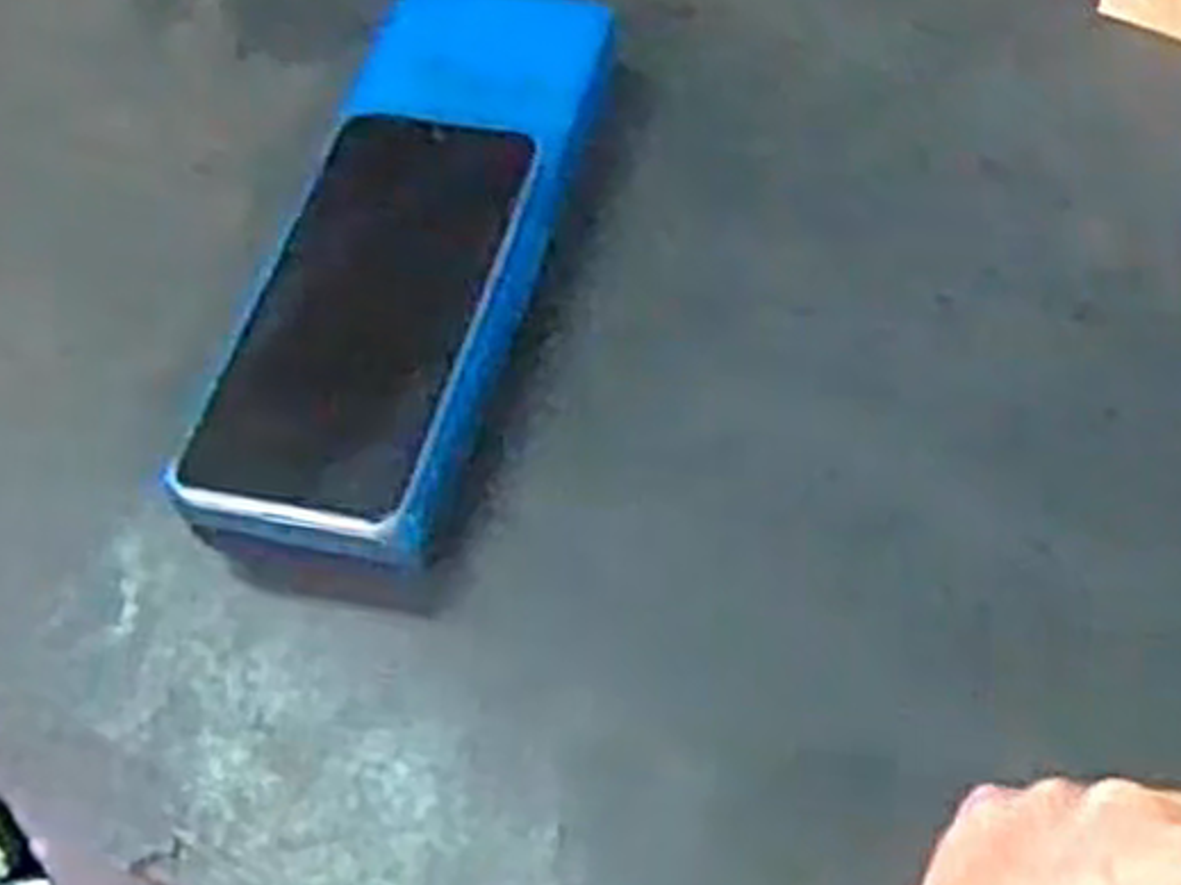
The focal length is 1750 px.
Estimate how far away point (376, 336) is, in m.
0.561
